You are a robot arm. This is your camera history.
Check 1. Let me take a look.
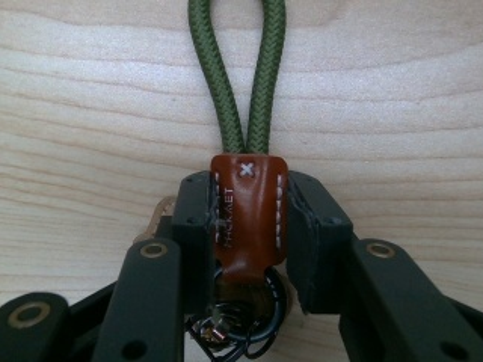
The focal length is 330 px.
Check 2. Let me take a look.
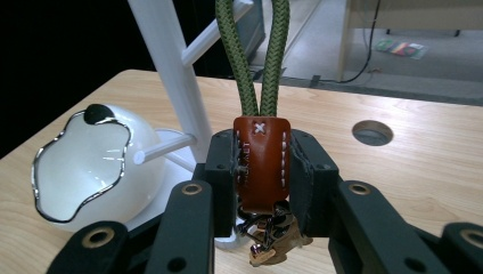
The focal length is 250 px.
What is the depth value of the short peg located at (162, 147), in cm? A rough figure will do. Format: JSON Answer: {"value_cm": 14}
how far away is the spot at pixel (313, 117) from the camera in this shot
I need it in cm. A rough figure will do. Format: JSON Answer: {"value_cm": 37}
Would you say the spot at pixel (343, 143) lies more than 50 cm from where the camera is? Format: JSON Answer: {"value": false}
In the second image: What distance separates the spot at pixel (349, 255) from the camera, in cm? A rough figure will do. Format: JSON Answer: {"value_cm": 7}
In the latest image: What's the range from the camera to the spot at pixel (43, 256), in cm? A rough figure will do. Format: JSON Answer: {"value_cm": 27}
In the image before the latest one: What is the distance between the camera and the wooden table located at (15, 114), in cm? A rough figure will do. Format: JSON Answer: {"value_cm": 11}
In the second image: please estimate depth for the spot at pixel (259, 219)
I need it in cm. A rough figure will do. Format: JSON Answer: {"value_cm": 10}
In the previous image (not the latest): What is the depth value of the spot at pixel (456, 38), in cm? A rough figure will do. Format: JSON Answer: {"value_cm": 11}
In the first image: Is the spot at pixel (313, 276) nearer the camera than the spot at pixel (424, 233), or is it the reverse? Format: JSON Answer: {"value": "spot at pixel (313, 276)"}
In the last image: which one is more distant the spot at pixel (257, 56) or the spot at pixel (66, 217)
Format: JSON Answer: {"value": "spot at pixel (257, 56)"}
